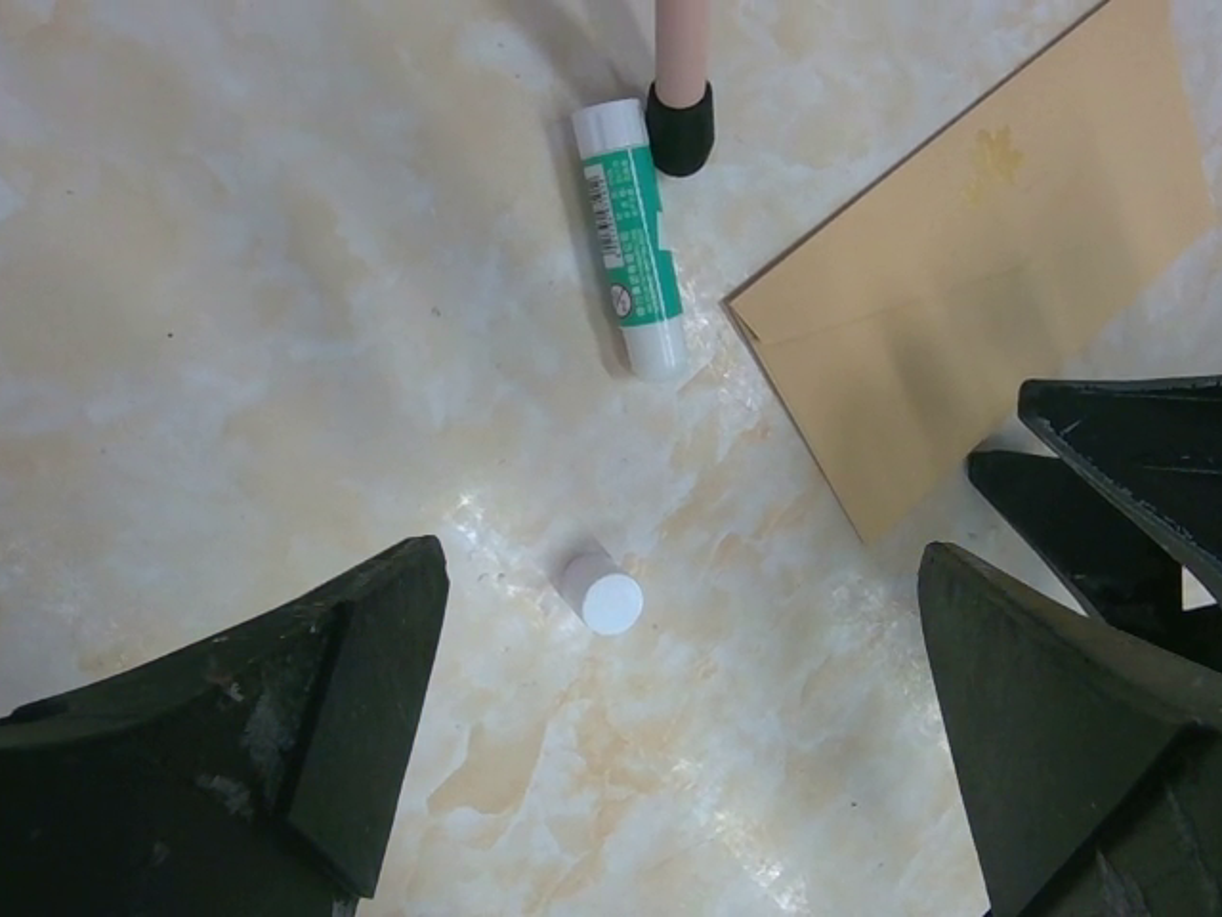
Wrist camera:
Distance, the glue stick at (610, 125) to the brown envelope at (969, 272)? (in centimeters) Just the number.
15.2
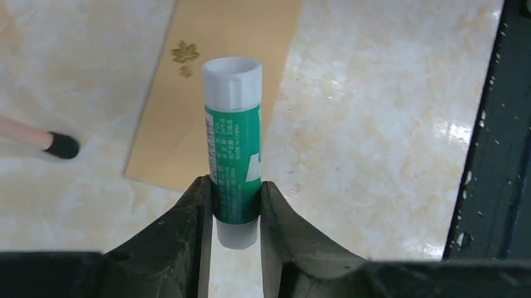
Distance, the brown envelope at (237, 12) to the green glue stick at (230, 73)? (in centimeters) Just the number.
24.5
